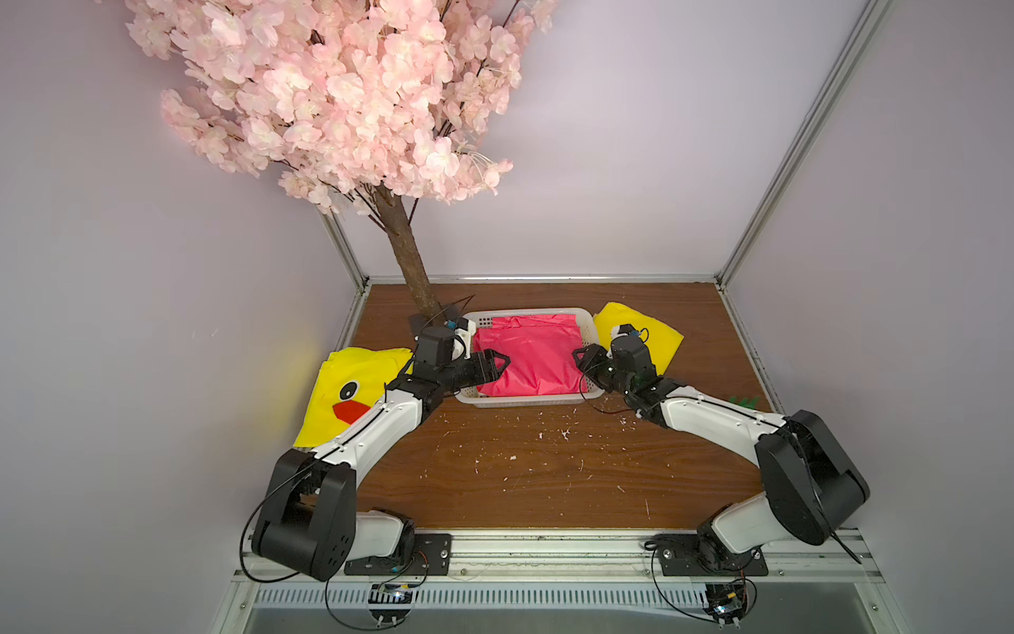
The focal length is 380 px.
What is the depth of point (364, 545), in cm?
55.1
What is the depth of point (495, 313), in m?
1.022
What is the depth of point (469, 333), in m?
0.806
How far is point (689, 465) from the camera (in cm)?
86.4
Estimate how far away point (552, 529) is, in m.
0.787
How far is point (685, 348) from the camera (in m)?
1.065
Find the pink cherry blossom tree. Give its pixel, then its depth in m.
(396, 114), 0.512 m
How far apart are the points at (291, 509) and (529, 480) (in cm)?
50.4
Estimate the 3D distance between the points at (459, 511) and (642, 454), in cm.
42.9
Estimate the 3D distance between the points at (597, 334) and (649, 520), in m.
0.417
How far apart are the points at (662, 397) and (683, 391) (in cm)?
3.5
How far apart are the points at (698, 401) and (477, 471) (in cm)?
50.6
